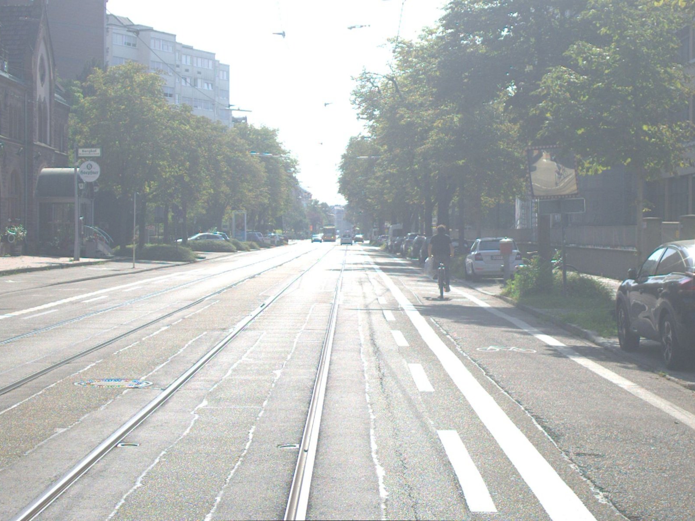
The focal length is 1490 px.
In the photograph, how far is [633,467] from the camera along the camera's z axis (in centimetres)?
1008

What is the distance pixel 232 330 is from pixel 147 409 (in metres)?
9.94

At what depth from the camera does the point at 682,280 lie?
1828cm

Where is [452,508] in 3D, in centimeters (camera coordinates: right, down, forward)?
(59, 138, 835)

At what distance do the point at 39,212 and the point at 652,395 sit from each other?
58.1 meters

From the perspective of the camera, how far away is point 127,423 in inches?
463

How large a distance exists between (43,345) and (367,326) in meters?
6.35

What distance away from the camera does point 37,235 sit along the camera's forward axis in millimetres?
69935

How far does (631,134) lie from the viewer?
24.0 meters

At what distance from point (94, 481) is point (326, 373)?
721cm

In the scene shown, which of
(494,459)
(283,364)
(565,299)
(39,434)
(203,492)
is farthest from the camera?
(565,299)

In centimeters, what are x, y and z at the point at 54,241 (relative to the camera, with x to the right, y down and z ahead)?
(-1391, -90, 7059)

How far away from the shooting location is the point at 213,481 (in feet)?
29.9

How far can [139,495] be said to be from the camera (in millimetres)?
8730

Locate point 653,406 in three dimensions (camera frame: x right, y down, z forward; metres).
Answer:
(2.80, 1.33, 13.68)

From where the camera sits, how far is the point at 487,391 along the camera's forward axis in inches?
571

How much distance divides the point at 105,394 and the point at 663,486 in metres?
6.20

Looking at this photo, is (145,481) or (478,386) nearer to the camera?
(145,481)

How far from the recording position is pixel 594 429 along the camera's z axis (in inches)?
468

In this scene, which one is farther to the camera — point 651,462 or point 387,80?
point 387,80

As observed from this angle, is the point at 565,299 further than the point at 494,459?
Yes

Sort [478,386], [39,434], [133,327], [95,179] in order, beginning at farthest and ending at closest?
1. [95,179]
2. [133,327]
3. [478,386]
4. [39,434]

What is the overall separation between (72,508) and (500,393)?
7.03 m
